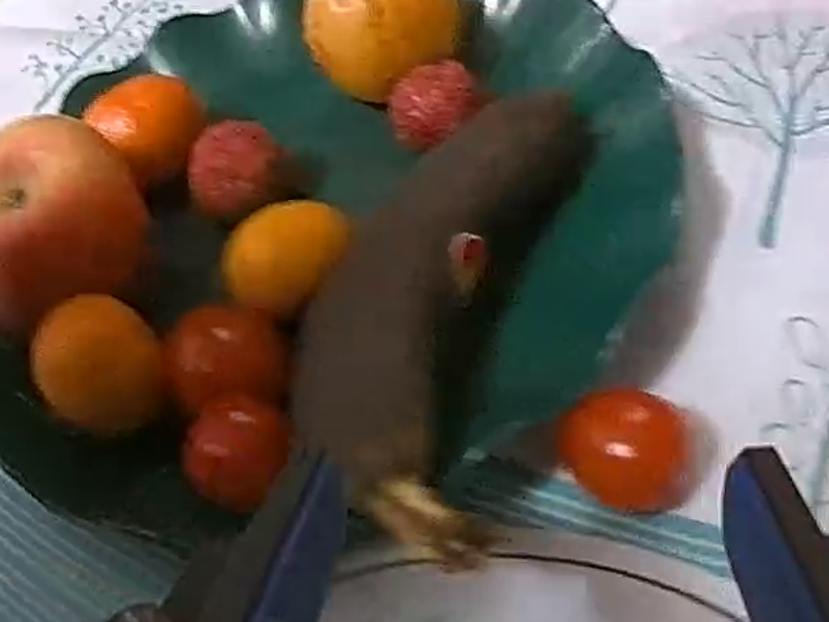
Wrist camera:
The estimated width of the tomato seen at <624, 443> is 29 millimetres.
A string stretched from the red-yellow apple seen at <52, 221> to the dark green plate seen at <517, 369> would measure 135 millimetres.
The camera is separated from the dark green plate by 208 millimetres.
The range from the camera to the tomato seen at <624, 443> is 181 millimetres.
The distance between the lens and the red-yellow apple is 206 millimetres.
